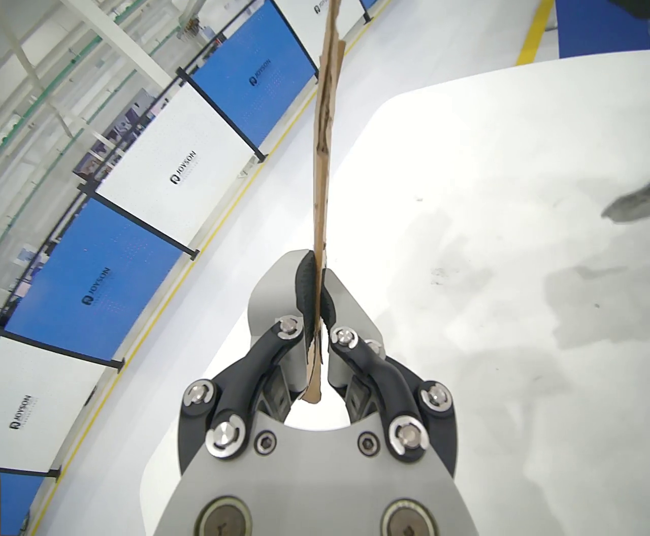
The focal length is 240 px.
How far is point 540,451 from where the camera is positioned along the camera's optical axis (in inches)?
6.76

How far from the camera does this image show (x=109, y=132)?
3.121 metres

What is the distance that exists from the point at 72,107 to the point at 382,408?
507.4 centimetres

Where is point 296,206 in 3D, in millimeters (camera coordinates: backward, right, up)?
(-1943, -153, 538)

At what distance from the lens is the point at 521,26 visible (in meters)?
1.430

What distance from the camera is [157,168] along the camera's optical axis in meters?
2.345

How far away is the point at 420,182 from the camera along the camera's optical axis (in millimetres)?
379

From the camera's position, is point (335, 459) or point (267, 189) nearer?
point (335, 459)

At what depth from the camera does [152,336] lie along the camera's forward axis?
7.612ft

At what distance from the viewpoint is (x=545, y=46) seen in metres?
1.234

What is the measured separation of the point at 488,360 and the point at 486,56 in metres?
2.237

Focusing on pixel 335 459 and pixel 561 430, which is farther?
pixel 561 430

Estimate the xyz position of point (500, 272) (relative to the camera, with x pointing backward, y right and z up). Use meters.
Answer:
(-0.252, 0.196, 0.002)

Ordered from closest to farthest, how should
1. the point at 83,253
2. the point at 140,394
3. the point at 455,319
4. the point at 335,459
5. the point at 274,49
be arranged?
1. the point at 335,459
2. the point at 455,319
3. the point at 140,394
4. the point at 83,253
5. the point at 274,49

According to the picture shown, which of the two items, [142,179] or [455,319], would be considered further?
[142,179]

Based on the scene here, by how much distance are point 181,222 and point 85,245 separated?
87.6 cm

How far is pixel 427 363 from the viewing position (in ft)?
0.829

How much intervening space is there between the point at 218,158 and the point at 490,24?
2704mm

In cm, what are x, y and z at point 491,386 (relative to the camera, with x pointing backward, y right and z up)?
(-21.2, 15.9, -10.2)

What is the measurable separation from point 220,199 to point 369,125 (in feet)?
8.763

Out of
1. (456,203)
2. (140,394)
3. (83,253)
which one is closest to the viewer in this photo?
(456,203)

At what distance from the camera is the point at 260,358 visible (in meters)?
0.081

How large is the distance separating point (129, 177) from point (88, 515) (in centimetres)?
281.6
